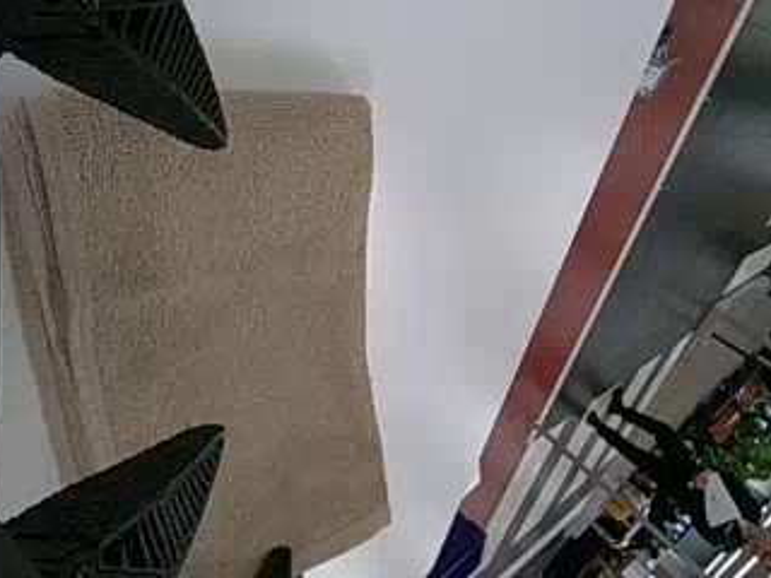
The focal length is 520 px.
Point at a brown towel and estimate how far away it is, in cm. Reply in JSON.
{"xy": [189, 246], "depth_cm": 26.2}
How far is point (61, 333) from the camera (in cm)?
24.4
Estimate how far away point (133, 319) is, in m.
0.26
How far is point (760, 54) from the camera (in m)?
2.98
